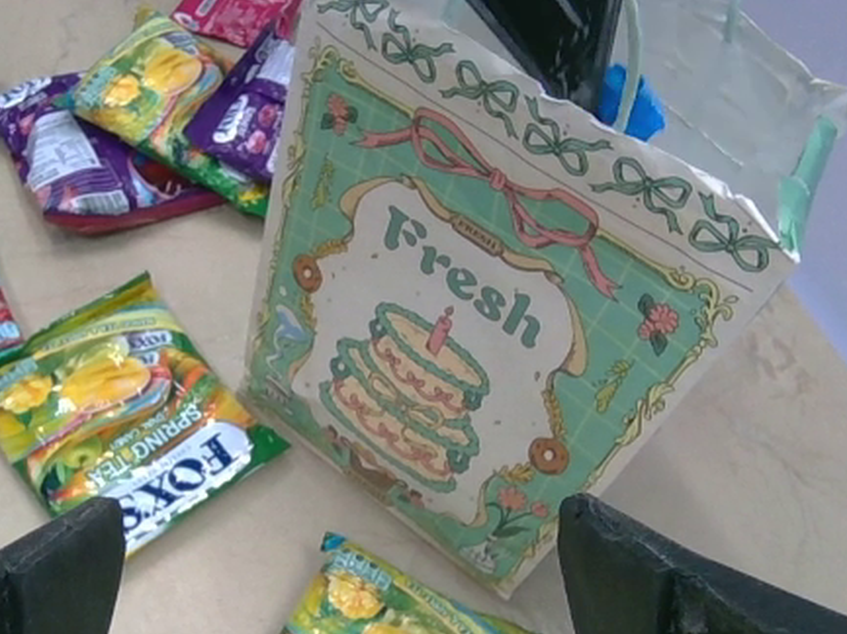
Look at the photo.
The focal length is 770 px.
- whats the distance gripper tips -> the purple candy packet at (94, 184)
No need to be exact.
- The purple candy packet at (94, 184) is 440 mm away.
